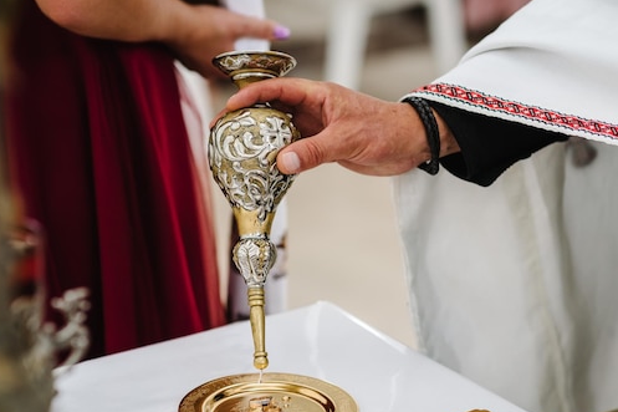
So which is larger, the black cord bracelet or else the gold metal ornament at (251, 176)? gold metal ornament
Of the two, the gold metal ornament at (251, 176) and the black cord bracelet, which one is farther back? black cord bracelet
